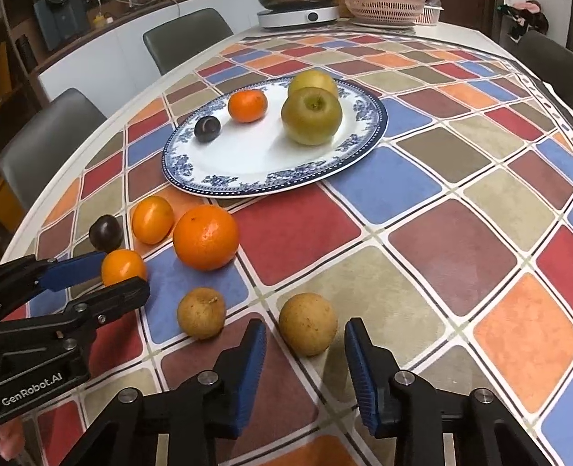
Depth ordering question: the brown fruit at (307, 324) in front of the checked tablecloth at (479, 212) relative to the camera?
yes
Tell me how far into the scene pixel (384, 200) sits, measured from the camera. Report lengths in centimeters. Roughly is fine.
18cm
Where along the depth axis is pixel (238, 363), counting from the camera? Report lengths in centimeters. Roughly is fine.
8cm
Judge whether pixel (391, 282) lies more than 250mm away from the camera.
no
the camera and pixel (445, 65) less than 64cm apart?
yes
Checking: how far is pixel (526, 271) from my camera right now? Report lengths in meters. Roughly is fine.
0.12m
